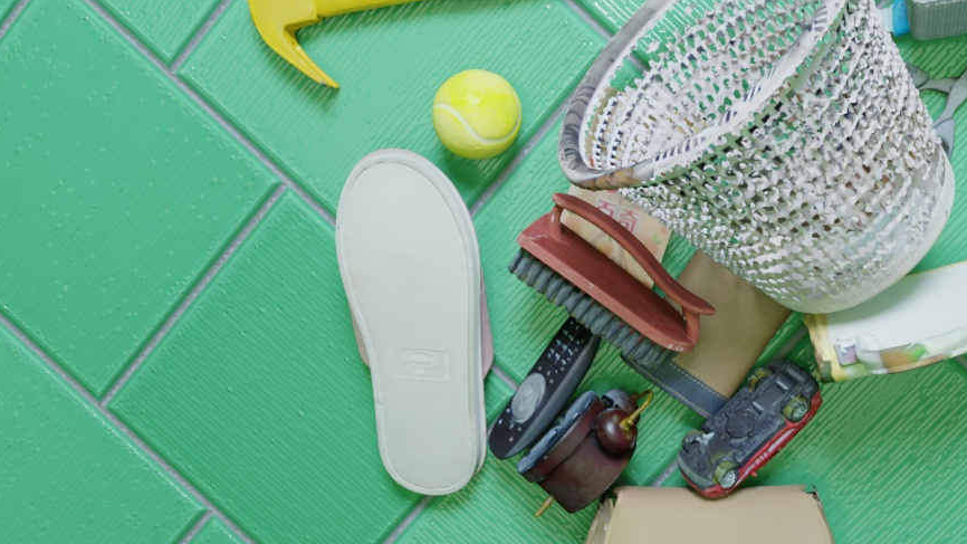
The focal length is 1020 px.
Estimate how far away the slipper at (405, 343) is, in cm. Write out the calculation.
Opposite edges: (387, 149), (455, 492)
Actual size parallel to the image plane ≈ 26.6 cm
Apparent size = √((455 − 387)² + (492 − 149)²) = 350 px
Distance = focal length × actual size / apparent size = 1020 × 26.6 / 350 = 77.5 cm
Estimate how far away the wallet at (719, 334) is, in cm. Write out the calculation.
Opposite edges: (743, 280), (667, 392)
Actual size parallel to the image plane ≈ 10.2 cm
Apparent size = √((743 − 667)² + (392 − 280)²) = 135 px
Distance = focal length × actual size / apparent size = 1020 × 10.2 / 135 = 77.1 cm
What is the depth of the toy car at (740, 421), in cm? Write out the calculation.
Opposite edges: (689, 486), (809, 373)
Actual size parallel to the image plane ≈ 12.2 cm
Apparent size = √((809 − 689)² + (486 − 373)²) = 165 px
Distance = focal length × actual size / apparent size = 1020 × 12.2 / 165 = 75.4 cm
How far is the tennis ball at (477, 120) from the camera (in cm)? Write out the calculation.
Opposite edges: (477, 69), (477, 160)
Actual size parallel to the image plane ≈ 6.7 cm
Apparent size = 160 − 69 = 91 px
Distance = focal length × actual size / apparent size = 1020 × 6.7 / 91 = 75.1 cm
